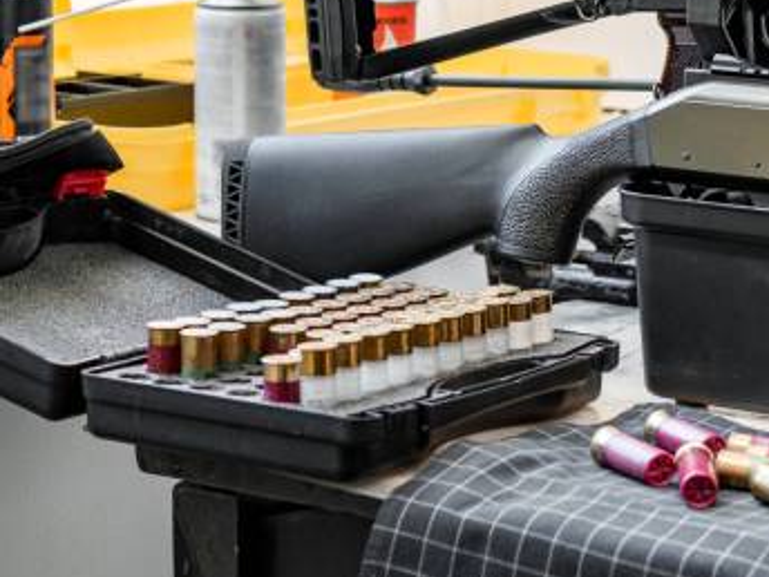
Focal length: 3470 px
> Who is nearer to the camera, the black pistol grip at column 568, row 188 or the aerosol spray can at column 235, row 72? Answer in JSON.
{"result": "black pistol grip"}
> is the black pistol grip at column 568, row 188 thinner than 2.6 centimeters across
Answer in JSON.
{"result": false}
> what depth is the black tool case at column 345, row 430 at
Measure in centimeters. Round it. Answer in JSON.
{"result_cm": 188}
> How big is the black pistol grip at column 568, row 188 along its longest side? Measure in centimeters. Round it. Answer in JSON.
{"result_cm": 13}
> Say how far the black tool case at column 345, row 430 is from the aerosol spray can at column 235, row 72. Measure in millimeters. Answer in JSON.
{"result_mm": 719}
